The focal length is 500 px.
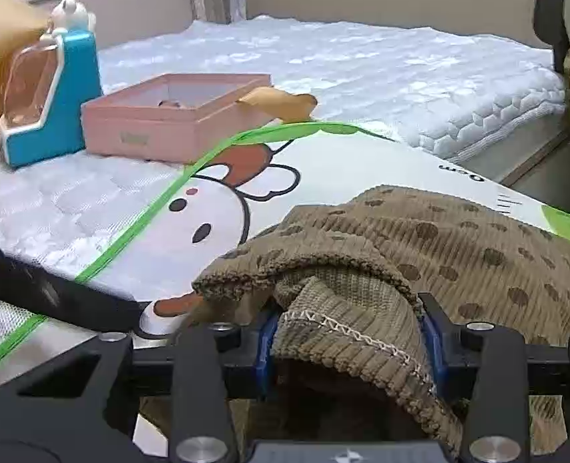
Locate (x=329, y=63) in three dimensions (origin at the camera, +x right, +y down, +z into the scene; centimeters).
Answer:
(9.0, -35.9, 101.9)

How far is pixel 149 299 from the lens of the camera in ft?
1.120

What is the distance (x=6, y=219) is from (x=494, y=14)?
1296 mm

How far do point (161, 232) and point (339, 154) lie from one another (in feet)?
0.570

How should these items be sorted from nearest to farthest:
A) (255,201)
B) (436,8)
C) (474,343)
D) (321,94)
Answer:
1. (474,343)
2. (255,201)
3. (321,94)
4. (436,8)

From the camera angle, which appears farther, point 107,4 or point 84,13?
point 107,4

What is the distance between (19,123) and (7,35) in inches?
6.23

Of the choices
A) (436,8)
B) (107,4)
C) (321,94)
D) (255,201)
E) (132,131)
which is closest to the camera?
(255,201)

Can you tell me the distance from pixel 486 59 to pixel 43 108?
2.921 ft

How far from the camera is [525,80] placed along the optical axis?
83.4cm

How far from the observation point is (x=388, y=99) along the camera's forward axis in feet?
2.452

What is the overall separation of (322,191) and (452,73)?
0.620 meters

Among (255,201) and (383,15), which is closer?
(255,201)

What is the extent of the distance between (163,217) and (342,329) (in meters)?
0.340

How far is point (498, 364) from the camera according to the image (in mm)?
76

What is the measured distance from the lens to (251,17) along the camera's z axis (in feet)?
6.534

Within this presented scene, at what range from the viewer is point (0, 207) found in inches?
19.97

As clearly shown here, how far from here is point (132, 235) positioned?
413 millimetres

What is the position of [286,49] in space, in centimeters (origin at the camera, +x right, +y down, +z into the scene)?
(-0.5, -46.5, 121.8)

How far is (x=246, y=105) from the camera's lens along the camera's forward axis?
0.619 meters

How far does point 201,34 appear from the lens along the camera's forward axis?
5.265 ft

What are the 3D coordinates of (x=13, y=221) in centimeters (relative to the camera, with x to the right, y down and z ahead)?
(-29.0, -0.4, 47.3)
